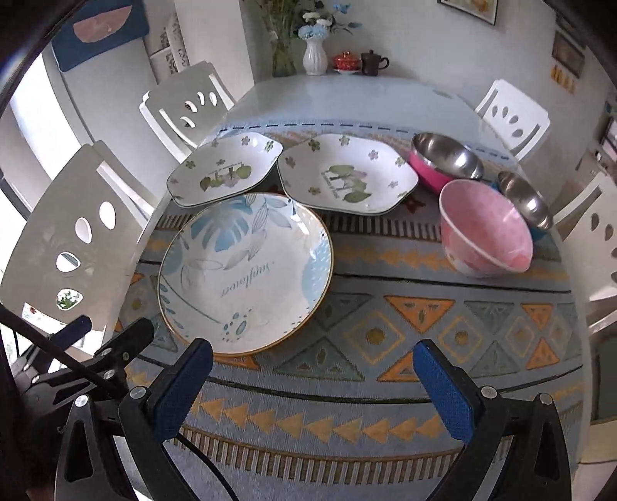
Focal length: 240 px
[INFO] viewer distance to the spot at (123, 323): 239 mm
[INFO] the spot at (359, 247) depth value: 272 mm
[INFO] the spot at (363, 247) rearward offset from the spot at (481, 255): 97 mm
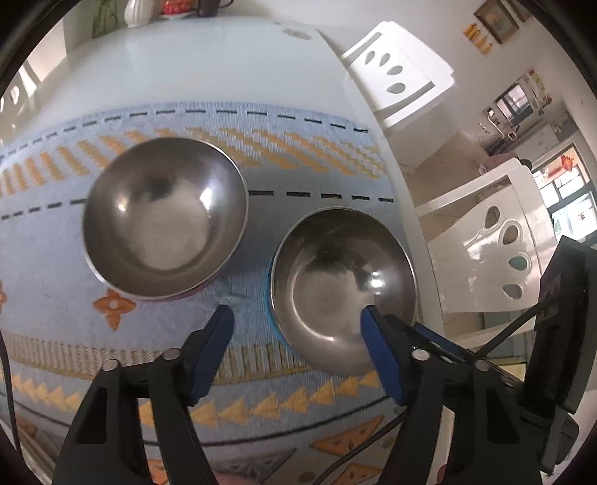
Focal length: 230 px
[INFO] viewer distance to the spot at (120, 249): 126 mm
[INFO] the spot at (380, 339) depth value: 87 mm
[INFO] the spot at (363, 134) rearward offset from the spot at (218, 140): 86 mm
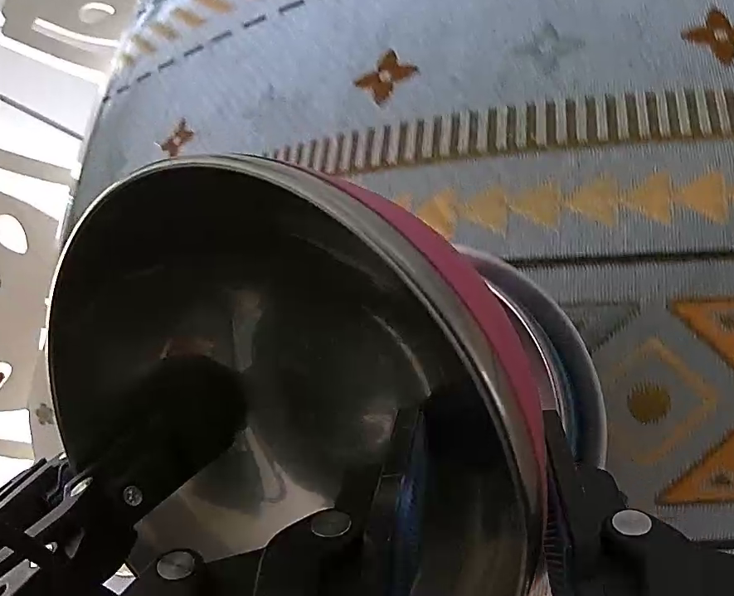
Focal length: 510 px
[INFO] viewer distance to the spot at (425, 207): 263 mm
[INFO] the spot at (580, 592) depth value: 60 mm
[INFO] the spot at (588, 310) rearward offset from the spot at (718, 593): 157 mm
